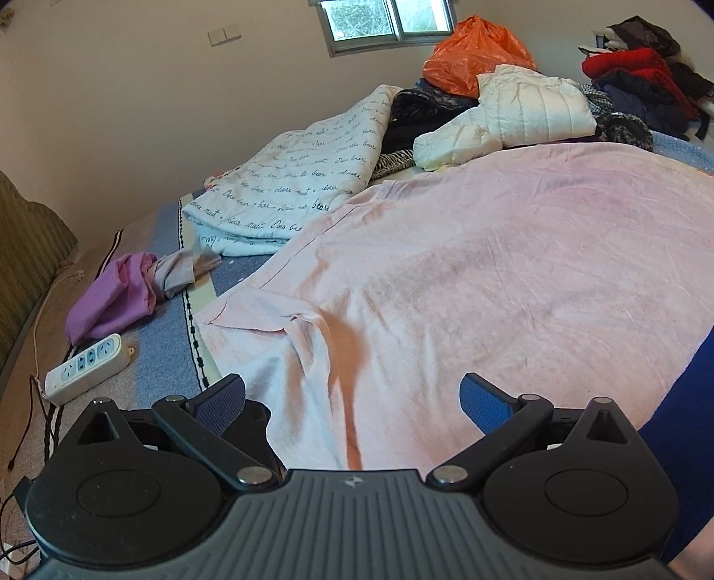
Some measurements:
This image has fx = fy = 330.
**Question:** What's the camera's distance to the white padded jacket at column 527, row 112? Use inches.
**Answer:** 24.1

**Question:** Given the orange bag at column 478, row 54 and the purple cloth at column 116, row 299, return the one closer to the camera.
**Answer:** purple cloth

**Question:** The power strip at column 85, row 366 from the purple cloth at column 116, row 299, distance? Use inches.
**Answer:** 5.4

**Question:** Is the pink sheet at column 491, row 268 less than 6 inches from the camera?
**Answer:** No

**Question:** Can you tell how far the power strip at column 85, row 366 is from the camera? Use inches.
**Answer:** 13.7

